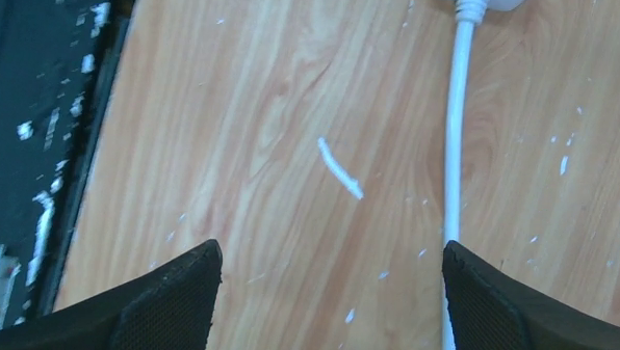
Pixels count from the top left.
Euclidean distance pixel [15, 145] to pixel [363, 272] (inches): 6.8
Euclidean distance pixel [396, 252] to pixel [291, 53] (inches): 4.1
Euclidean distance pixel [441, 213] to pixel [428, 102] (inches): 2.1
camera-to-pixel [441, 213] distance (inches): 8.2
